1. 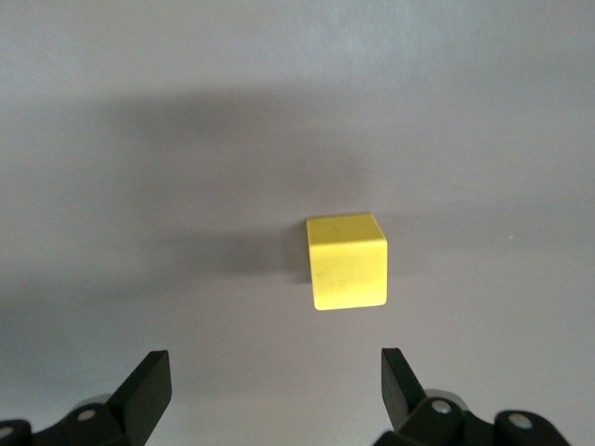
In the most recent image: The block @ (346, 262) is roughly 4.7 cm across.
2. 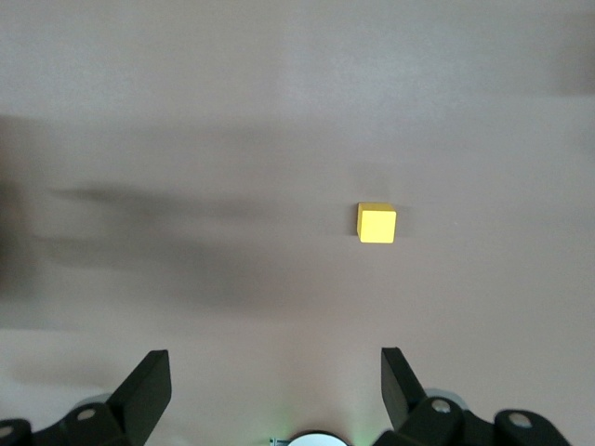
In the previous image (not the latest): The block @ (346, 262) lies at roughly 21.5 cm from the camera.
